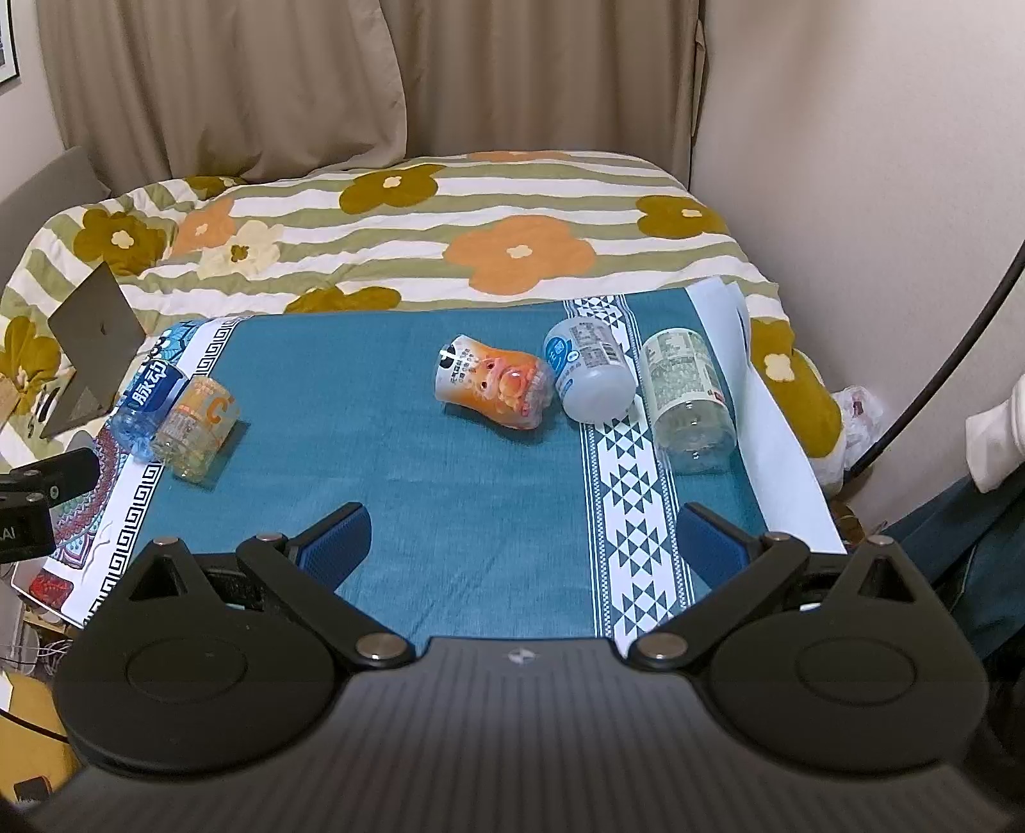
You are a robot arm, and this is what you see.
Is the orange cartoon cup narrower than a width of 11 cm? (Y/N)
Y
Down or up in the picture: which way must the orange cartoon cup go to end up at the teal cloth at (482, 513)?
down
